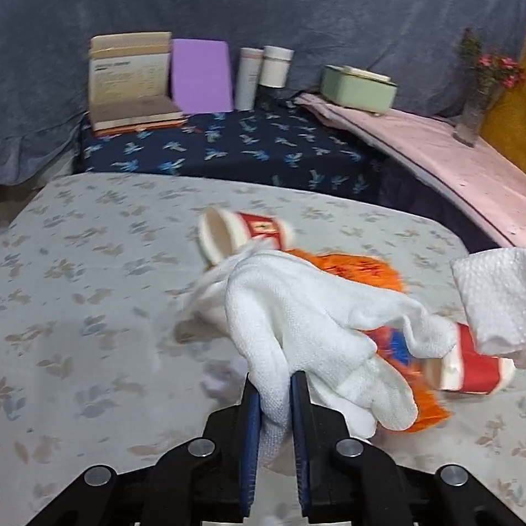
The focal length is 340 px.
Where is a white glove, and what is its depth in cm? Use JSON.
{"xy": [302, 315], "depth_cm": 12.1}
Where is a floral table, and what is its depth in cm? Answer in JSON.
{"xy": [51, 321], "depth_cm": 26.2}
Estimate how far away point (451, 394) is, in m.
0.284
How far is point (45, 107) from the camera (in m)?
0.589
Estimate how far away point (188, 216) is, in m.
0.409
